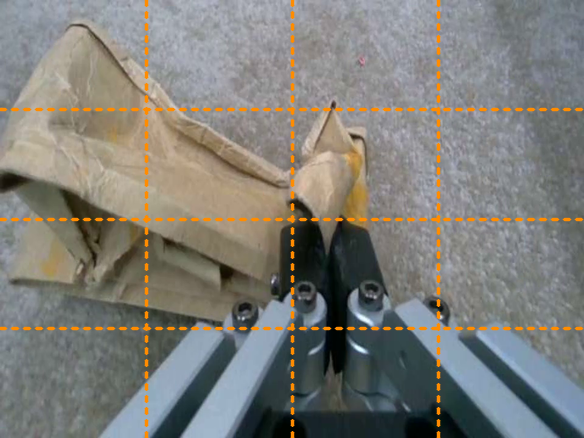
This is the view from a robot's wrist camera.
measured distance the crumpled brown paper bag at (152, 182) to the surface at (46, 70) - 5.5 cm
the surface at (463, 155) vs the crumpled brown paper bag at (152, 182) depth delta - 7.6 cm
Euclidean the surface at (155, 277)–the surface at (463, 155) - 18.5 cm
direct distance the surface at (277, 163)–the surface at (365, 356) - 10.9 cm
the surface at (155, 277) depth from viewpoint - 13.4 cm
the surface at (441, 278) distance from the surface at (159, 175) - 13.3 cm
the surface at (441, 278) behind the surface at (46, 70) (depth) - 2.9 cm
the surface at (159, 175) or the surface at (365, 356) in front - The surface at (365, 356)
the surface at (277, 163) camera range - 17.7 cm
